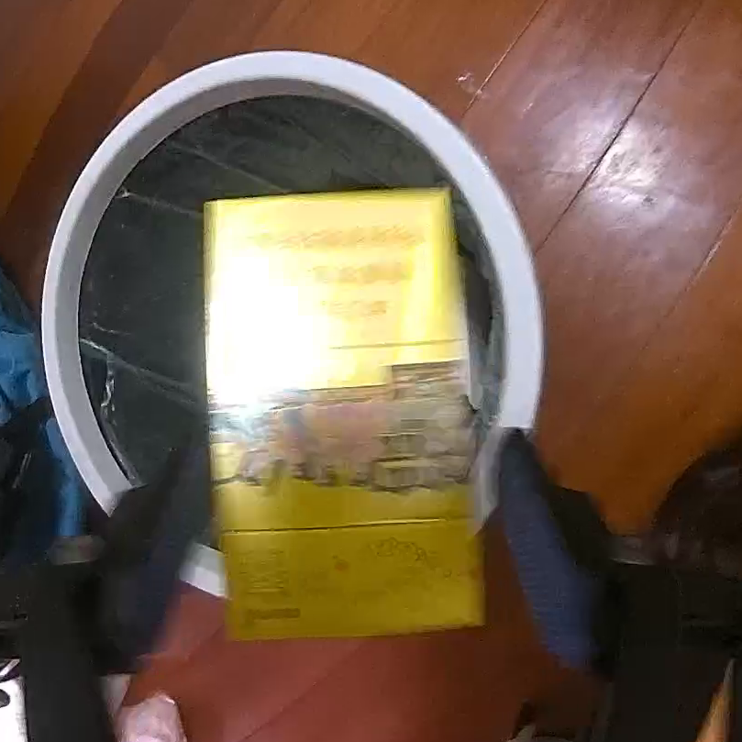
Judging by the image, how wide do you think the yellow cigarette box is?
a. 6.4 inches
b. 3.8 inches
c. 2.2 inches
c. 2.2 inches

